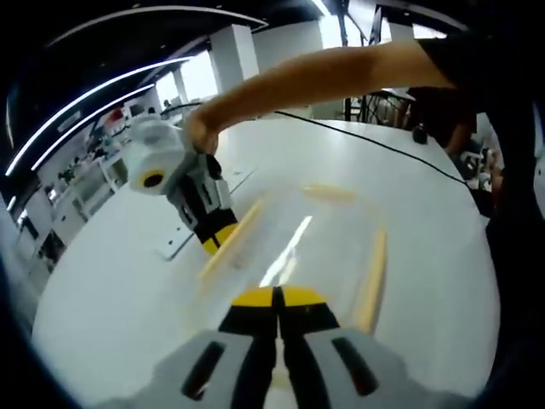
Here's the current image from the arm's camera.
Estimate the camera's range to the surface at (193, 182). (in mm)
About 197 millimeters
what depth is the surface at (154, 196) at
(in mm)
About 441 millimeters
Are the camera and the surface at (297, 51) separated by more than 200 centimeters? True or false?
True
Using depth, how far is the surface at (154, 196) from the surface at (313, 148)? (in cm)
About 48.5 centimeters
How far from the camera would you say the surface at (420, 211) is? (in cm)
About 24.8 centimeters
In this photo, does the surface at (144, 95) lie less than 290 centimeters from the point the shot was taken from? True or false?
False
